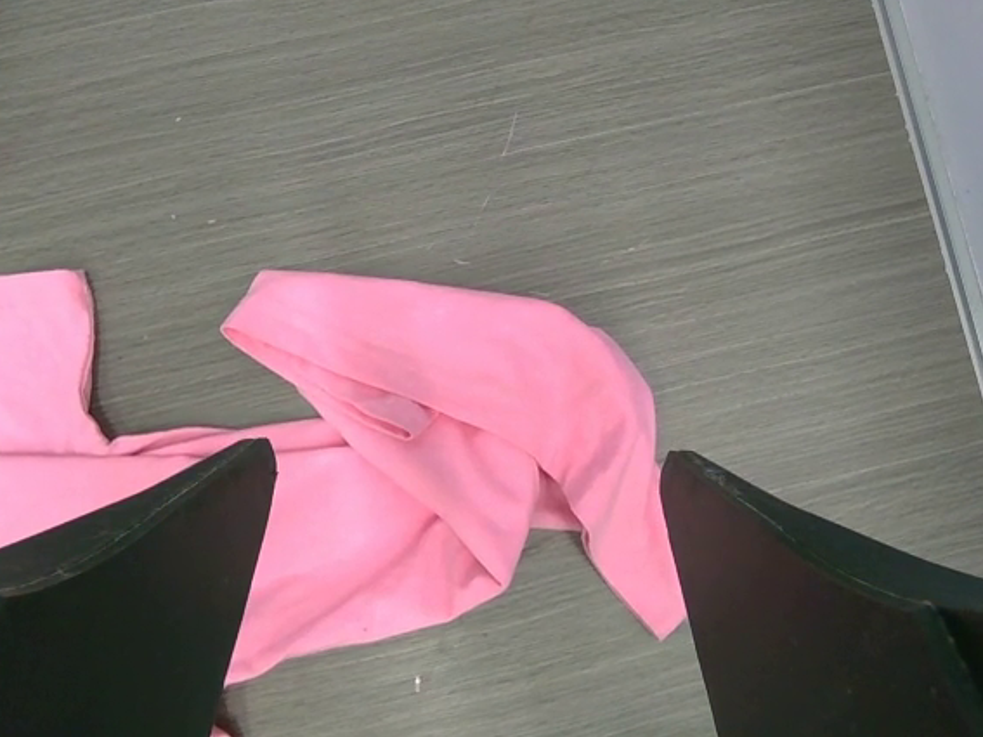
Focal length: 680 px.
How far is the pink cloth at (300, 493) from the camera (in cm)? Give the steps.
Real size ≈ 19.9 cm
Opposite edges: (300, 274), (300, 654)
Apparent size = 654 - 274 = 380 px
Distance from the camera = focal length · real size / apparent size = 680 · 19.9 / 380 = 35.6 cm
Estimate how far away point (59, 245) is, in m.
0.38
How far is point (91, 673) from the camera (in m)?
0.08
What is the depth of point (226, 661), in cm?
12.4
